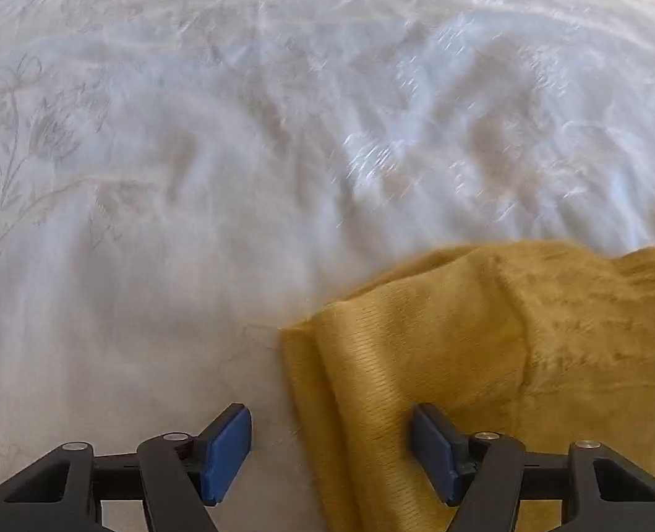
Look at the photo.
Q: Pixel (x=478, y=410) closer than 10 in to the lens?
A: Yes.
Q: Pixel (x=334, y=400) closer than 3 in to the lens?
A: No.
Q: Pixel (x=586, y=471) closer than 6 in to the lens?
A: Yes.
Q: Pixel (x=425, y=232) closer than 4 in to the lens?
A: No.
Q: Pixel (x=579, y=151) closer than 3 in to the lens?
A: No.
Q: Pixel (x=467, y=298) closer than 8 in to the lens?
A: Yes.
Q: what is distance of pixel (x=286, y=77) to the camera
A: 9.0 in.
